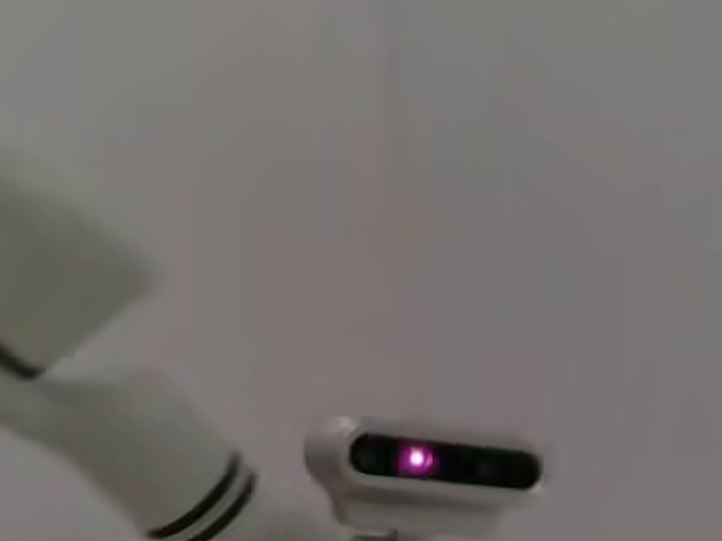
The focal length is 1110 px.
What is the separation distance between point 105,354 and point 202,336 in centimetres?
6.6

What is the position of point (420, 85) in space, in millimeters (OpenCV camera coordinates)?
(43, -132, 803)

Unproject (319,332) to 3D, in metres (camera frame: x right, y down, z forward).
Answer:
(-0.029, 0.044, 0.783)

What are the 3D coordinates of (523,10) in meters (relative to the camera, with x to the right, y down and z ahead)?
(0.118, -0.189, 0.814)

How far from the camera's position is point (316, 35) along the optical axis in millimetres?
800

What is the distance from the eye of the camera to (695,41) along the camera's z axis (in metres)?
0.822

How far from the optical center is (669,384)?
2.609 ft

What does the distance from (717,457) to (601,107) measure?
0.886ft

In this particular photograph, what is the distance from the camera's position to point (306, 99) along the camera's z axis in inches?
31.34

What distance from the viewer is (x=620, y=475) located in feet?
2.581

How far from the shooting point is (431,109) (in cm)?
80.2

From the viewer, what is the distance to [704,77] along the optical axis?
82.0 cm

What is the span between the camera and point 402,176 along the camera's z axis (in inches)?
31.35

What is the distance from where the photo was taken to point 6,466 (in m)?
0.769

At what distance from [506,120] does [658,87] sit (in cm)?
11.8

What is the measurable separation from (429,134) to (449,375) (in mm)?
173

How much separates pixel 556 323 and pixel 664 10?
0.247m

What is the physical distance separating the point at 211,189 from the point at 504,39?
0.777 feet
